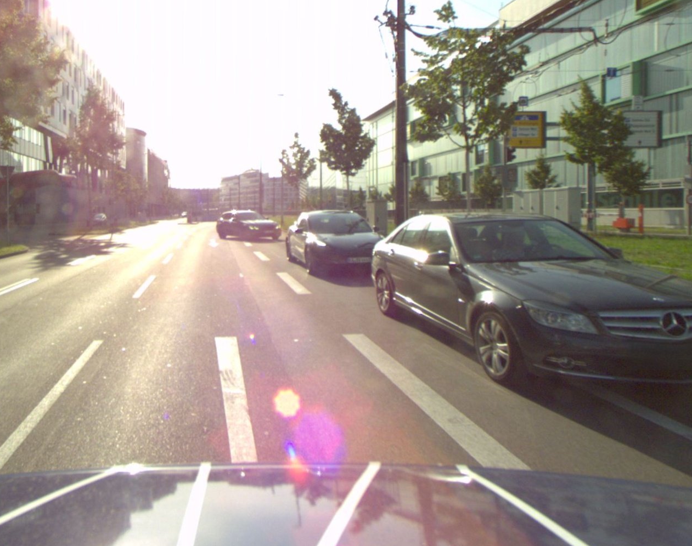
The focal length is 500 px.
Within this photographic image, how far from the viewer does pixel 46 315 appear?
290 inches

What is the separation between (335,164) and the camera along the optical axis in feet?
70.1

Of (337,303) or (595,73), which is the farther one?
(595,73)

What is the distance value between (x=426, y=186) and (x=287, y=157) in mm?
53147

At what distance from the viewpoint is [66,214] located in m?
60.3

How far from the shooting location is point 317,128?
21.8 m

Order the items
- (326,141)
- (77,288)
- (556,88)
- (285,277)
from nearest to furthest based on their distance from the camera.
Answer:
(77,288)
(285,277)
(326,141)
(556,88)

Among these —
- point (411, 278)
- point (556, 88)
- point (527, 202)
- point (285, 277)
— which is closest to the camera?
point (411, 278)

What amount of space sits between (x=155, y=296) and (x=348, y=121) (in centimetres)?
1440

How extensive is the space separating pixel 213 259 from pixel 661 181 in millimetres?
45650

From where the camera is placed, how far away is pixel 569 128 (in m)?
24.4

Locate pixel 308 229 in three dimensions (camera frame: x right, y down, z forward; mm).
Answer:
(-984, -1029, 12246)

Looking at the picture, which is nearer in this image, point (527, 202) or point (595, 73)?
point (527, 202)

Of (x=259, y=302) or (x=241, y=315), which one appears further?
(x=259, y=302)

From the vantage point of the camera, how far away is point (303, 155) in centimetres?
3302

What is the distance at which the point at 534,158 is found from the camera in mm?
64945

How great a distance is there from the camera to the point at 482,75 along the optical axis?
39.7 feet

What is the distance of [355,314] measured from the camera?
8.21 m

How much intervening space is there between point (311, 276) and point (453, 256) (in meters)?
5.98

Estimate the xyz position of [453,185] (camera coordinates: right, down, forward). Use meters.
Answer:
(15.38, -13.78, 84.01)

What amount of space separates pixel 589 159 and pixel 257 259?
16.4 meters

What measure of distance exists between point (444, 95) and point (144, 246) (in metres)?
14.7

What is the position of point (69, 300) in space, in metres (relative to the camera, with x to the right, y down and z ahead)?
(-5.18, 0.61, 8.57)
